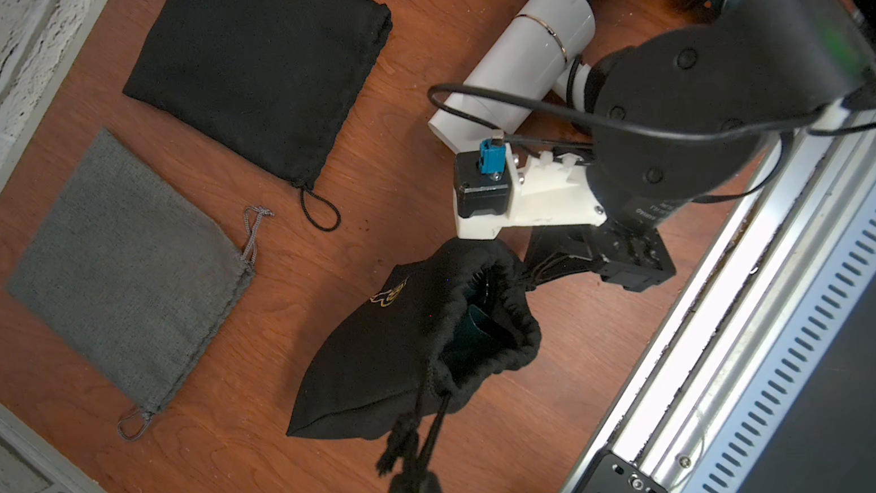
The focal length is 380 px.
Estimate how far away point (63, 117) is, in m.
0.45
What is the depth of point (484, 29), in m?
0.40
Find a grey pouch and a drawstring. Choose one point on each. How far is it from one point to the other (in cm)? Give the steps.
Grey pouch: at (133, 275), depth ≈ 42.0 cm
Drawstring: at (250, 251), depth ≈ 41.5 cm
Difference across the image ≈ 13.4 cm
Depth difference = 42.0 - 41.5 = 0.5 cm
Distance = √(difference across the image² + depth difference²) = √(13.4² + 0.5²) = 13.4 cm
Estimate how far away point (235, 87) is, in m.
0.41
